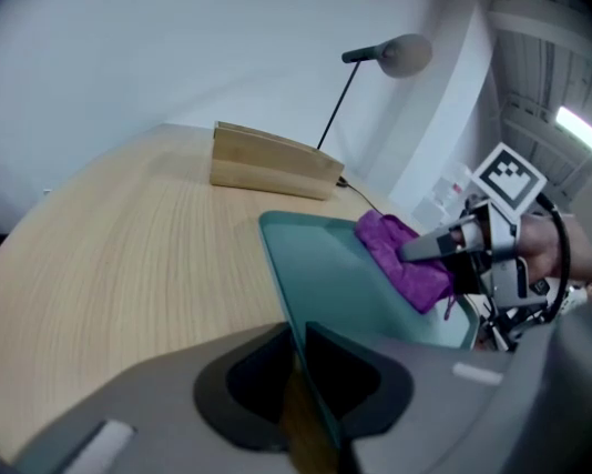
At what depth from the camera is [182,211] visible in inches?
6.14

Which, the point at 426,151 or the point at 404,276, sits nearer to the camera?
the point at 404,276

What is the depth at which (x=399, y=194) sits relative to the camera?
1.087 meters

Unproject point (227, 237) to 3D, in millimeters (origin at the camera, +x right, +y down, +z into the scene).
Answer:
(-67, 0, 157)

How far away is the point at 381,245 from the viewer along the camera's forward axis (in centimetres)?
22.4

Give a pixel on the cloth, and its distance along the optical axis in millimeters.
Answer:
(401, 256), 206 millimeters

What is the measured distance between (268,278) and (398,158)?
4.045 ft

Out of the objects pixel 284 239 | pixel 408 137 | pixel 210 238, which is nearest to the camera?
pixel 210 238

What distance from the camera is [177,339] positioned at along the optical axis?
73 millimetres

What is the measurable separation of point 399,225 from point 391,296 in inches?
4.13

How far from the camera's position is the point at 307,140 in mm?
826

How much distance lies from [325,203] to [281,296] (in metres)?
0.239

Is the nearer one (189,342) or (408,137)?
(189,342)

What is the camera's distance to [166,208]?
0.488ft

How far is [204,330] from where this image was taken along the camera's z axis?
8.5 cm

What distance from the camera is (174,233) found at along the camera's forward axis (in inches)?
5.10

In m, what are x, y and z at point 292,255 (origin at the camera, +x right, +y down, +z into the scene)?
(-0.004, 0.020, 0.172)

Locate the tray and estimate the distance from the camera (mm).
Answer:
(330, 271), 174 mm

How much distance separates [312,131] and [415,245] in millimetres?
831
